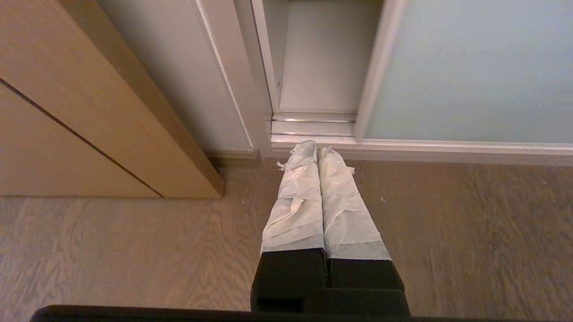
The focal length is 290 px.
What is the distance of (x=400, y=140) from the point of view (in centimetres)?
73.2

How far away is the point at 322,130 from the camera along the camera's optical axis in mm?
761

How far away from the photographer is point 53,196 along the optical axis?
2.584 feet

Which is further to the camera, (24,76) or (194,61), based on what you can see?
(194,61)

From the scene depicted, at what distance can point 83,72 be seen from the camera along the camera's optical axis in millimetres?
339

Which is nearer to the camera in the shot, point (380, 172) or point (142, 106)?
point (142, 106)

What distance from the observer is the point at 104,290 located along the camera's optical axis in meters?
0.689

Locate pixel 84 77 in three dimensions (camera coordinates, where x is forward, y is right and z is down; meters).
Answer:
(0.347, -0.243, -0.106)

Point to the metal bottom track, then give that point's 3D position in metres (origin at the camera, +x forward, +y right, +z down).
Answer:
[314, 124], at (0.770, 0.070, -0.106)

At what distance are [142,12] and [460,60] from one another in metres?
0.492

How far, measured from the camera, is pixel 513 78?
0.510 m

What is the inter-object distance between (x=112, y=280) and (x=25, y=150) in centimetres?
35.1

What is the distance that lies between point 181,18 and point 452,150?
67.1 cm

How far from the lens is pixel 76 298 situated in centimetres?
68.3

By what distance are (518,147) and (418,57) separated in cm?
44.1

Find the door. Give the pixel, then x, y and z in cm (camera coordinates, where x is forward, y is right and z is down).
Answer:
(470, 66), at (49.2, 31.1, -16.7)

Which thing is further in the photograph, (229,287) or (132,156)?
(229,287)

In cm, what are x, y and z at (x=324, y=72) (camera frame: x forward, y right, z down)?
(82.9, 10.6, -26.3)

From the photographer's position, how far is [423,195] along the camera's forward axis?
2.427ft
